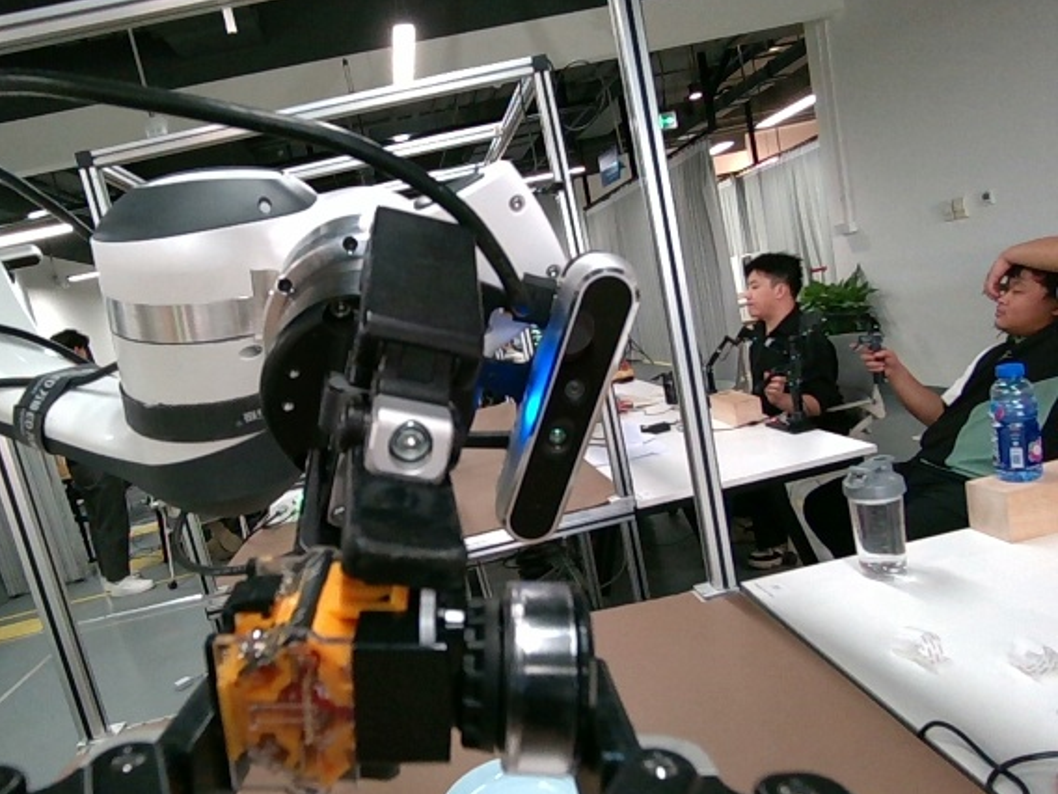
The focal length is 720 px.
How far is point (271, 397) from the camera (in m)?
0.223
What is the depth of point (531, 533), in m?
0.245
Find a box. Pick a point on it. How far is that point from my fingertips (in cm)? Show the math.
Where the fingertips would meet: at (418, 691), depth ≈ 16.4 cm
Box: at (1006, 509), depth ≈ 125.8 cm
Forward = object depth − fingertip depth = 125.8 − 16.4 = 109.4 cm
Right of the fingertips ≈ 96.3 cm
Down from the fingertips ≈ 8.4 cm
Total distance = √(forward² + right² + down²) = √(109.4² + 96.3² + 8.4²) = 146.0 cm
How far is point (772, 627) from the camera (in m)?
1.148
